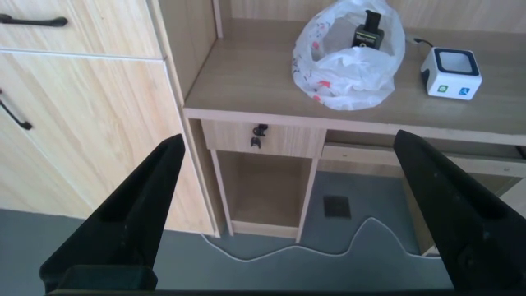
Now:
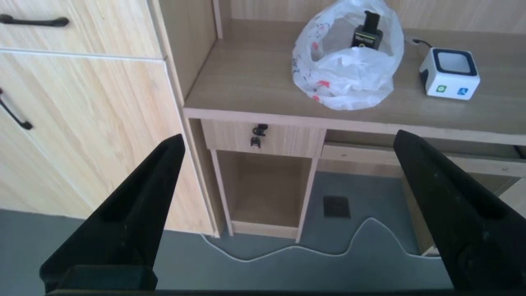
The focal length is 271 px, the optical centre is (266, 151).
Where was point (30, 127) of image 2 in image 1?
[30, 127]
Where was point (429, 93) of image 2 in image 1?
[430, 93]
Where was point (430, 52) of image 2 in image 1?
[431, 51]
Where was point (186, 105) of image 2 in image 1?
[186, 105]
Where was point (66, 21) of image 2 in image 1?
[65, 21]
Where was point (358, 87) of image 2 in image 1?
[359, 87]
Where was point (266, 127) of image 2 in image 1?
[266, 127]
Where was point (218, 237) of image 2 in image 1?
[218, 237]
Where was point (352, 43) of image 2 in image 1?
[353, 43]
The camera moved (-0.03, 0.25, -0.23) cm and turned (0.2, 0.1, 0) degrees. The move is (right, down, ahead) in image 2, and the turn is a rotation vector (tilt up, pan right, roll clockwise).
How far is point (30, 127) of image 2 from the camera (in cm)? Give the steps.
Same point in image 1: (30, 127)
Lens distortion: small
With the camera's turn undone = (30, 127) rotated by (-0.2, -0.1, 0) degrees = (29, 128)
Parallax in x = 29 - 30 = -1 px, too small to triangulate
Depth ≈ 62.1 cm
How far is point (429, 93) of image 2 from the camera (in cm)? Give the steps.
Same point in image 1: (430, 93)
Lens distortion: small
With the camera's turn undone = (430, 93) rotated by (-0.2, -0.1, 0) degrees = (429, 94)
Parallax in y = 94 - 93 = 1 px, too small to triangulate
Depth ≈ 57.6 cm
